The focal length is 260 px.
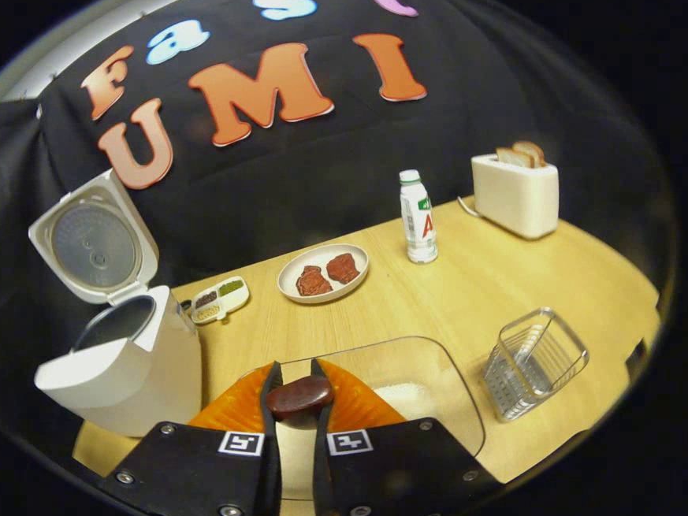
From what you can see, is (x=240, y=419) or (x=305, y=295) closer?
(x=240, y=419)

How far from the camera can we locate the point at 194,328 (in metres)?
0.389

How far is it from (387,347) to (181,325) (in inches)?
12.95

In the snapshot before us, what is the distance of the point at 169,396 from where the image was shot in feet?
0.673

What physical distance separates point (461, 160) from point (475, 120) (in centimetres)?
19.6

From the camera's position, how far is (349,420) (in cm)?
8.5

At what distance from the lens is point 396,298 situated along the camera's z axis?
0.433 meters

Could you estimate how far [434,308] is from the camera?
380 millimetres

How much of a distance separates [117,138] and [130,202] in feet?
1.949

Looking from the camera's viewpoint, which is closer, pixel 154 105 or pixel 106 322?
pixel 106 322

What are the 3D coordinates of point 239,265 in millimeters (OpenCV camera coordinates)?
(-378, 31, 867)

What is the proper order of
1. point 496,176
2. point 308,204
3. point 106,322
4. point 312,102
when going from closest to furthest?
1. point 106,322
2. point 496,176
3. point 312,102
4. point 308,204

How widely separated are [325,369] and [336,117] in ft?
2.485

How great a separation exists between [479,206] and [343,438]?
2.137ft

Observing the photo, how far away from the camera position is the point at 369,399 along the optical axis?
4.00 inches

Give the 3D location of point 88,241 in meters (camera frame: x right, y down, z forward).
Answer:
(-0.473, -0.033, 0.289)

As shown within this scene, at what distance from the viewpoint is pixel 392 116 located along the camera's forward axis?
0.672 meters

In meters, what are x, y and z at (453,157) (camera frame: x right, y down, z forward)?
(0.405, -0.392, 0.770)

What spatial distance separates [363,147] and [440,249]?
43.0 centimetres

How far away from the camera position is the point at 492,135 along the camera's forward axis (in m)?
0.738

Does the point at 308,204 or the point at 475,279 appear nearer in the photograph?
the point at 475,279

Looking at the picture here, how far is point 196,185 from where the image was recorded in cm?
68.8

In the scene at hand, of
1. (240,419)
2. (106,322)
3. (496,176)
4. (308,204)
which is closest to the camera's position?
(240,419)
